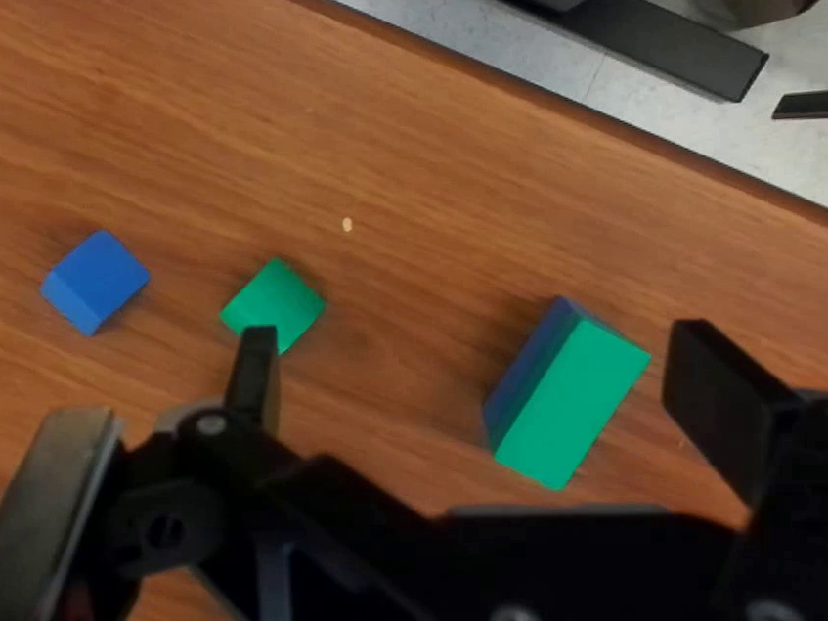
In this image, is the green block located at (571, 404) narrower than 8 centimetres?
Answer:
Yes
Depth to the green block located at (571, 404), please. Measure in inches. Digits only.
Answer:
10.7
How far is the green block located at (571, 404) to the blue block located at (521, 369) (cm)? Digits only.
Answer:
3.0
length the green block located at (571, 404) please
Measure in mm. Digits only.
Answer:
66
